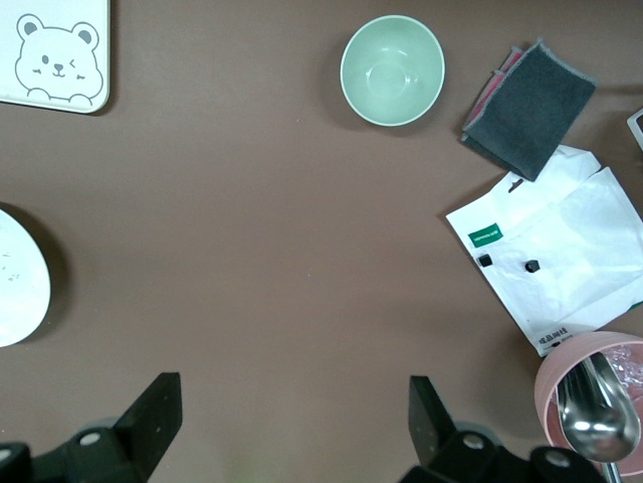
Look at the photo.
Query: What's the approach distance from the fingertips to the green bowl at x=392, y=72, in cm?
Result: The green bowl at x=392, y=72: 35.0 centimeters.
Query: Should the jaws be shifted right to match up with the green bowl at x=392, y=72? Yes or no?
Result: yes
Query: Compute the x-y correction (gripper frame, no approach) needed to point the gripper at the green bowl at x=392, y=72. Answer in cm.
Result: Move 10.0 centimeters to the right and 23.4 centimeters up.
